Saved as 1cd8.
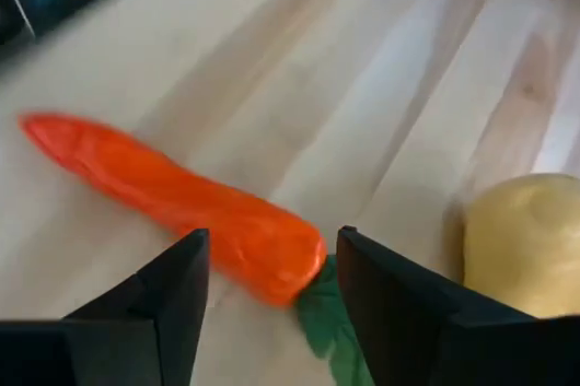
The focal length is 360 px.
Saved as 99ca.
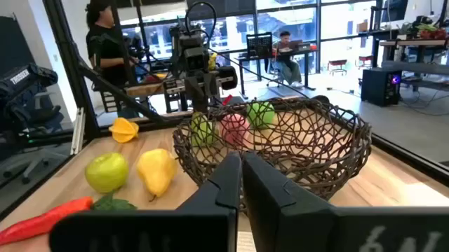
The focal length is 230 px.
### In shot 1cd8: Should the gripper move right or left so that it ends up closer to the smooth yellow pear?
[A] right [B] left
[A]

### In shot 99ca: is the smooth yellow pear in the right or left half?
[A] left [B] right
[A]

